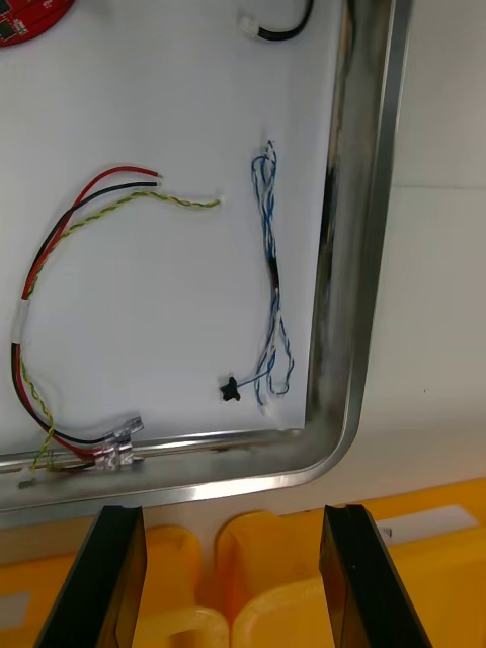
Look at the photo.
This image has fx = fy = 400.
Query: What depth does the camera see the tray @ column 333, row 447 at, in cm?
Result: 24.1
